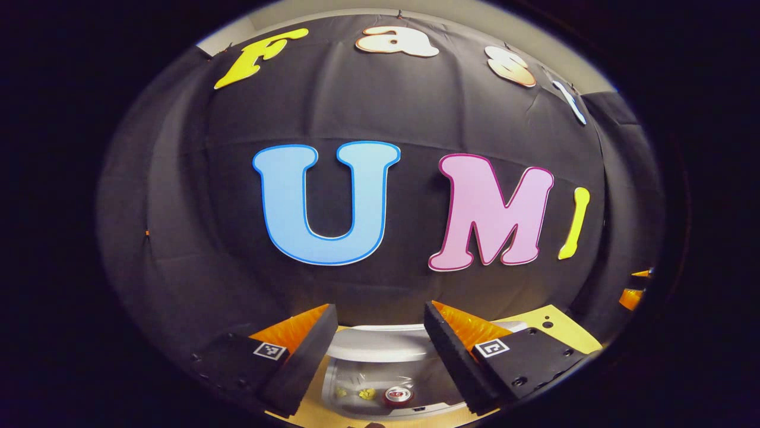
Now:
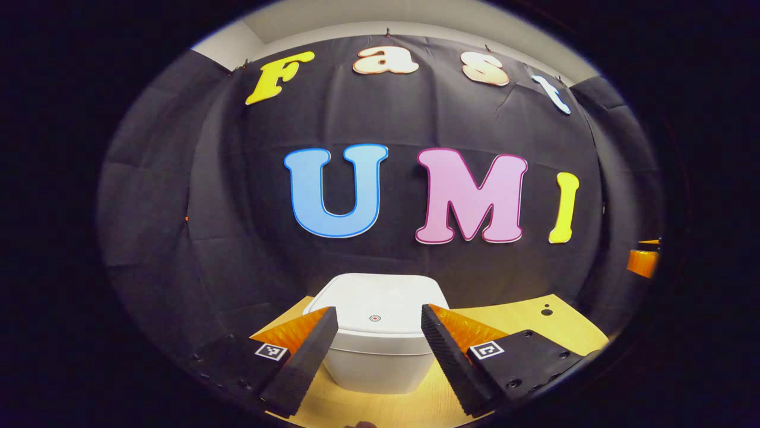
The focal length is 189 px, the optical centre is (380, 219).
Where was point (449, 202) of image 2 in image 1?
[472, 223]
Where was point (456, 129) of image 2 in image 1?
[486, 132]
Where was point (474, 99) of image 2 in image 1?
[503, 99]
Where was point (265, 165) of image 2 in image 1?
[228, 166]
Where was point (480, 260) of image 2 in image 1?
[492, 284]
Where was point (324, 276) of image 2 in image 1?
[313, 303]
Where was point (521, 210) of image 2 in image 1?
[541, 230]
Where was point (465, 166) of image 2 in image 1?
[494, 179]
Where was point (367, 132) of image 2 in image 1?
[371, 127]
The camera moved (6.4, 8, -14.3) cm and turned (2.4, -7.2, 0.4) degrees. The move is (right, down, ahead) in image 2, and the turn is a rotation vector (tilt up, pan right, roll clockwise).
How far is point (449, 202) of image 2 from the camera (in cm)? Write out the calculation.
In image 1: (472, 223)
Lens distortion: too large to triangulate
Depth by eye ≈ 52.1 cm
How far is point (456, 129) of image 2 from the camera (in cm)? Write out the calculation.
In image 1: (486, 132)
Lens distortion: too large to triangulate
Depth by eye ≈ 47.4 cm
